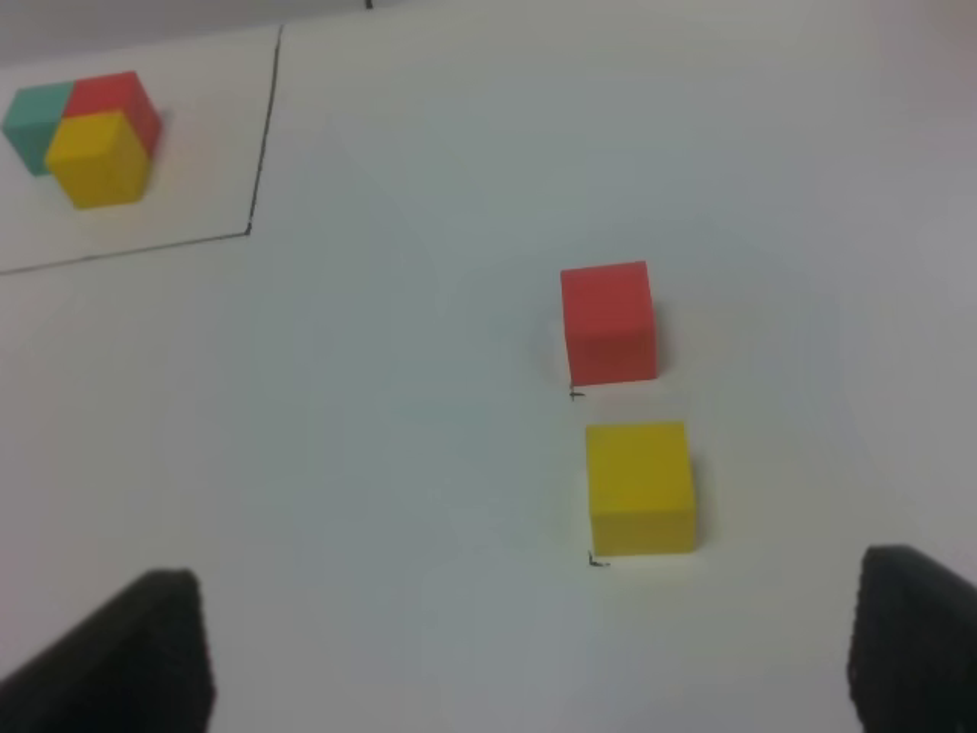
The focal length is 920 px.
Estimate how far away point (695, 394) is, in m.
0.42
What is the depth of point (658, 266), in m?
0.47
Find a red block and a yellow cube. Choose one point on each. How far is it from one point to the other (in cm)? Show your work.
Red block: pixel (608, 313), depth ≈ 41.0 cm
Yellow cube: pixel (638, 466), depth ≈ 36.1 cm
Offset in the image plane ≈ 6.3 cm
Depth offset = 41.0 − 36.1 = 4.9 cm
Distance = √(offset in the image plane² + depth offset²) = √(6.3² + 4.9²) = 8.0 cm
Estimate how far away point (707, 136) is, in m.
0.53
